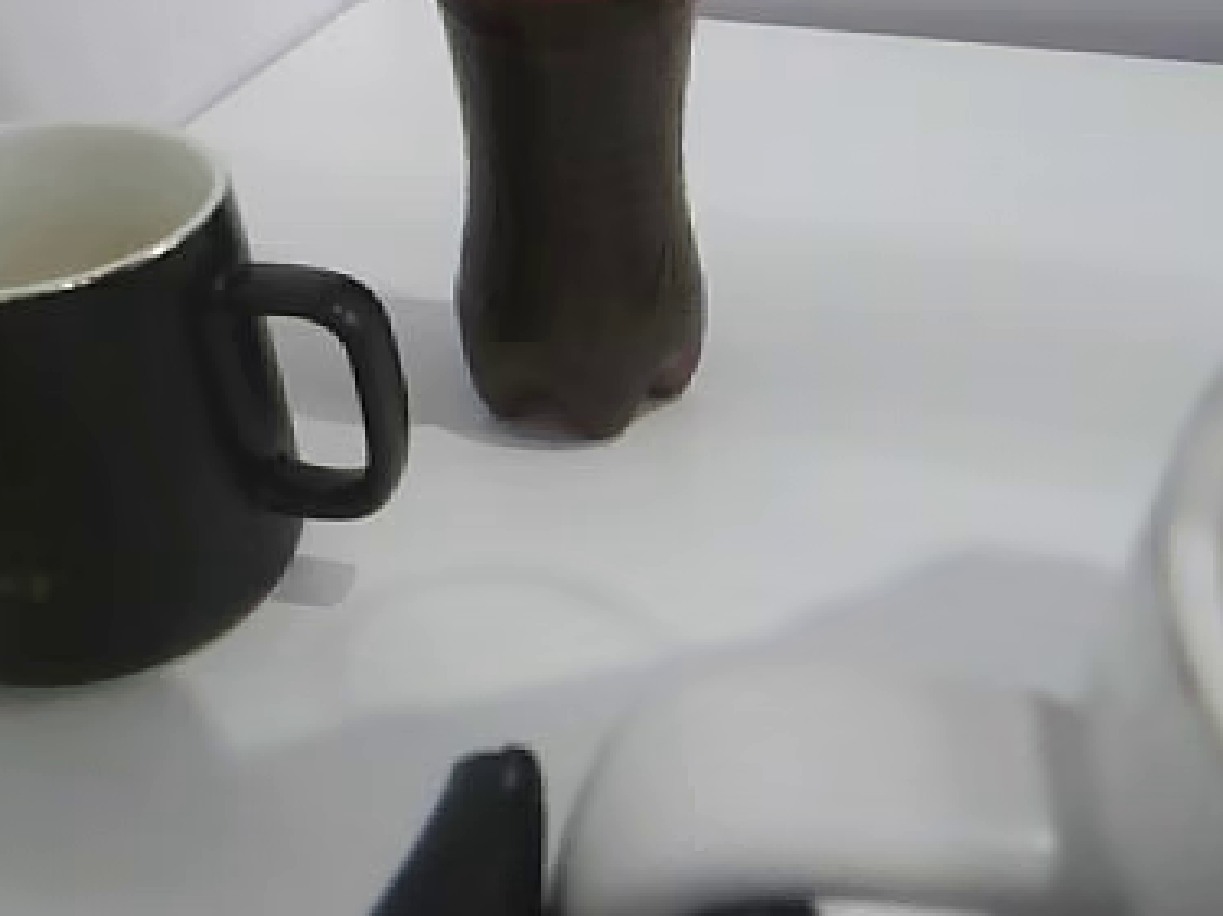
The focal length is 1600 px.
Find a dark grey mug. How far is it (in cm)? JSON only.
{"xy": [47, 402], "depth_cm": 29.2}
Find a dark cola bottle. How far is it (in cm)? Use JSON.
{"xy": [569, 79], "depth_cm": 34.5}
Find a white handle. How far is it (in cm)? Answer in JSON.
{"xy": [813, 774], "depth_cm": 8.9}
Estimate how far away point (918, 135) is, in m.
0.544
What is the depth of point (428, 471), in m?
0.386
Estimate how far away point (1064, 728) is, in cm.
9.1
